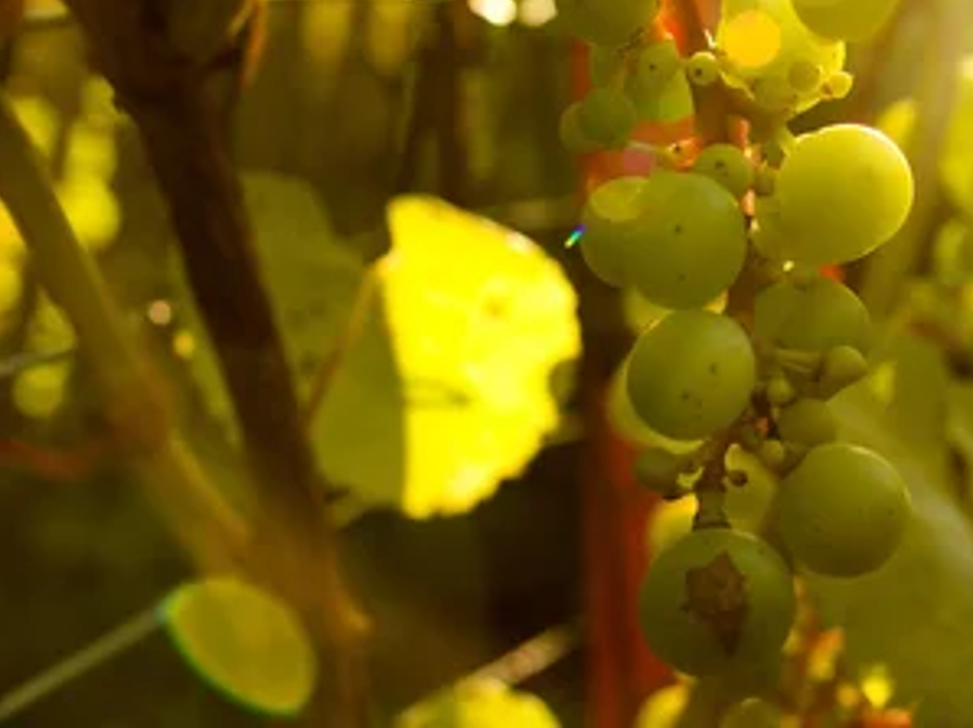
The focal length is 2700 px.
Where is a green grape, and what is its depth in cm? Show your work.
Position in the image: (716, 602)
Opposite edges: (641, 621), (791, 585)
Size in the image = sqrt((791 - 641)^2 + (621 - 585)^2) = 154 px
Physical size: about 1.4 cm
Distance = focal length * physical size / size in the image = 2700 * 1.4 / 154 = 24.5 cm
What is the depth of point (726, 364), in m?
0.24
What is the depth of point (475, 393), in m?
0.40
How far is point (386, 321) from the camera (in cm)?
40.1
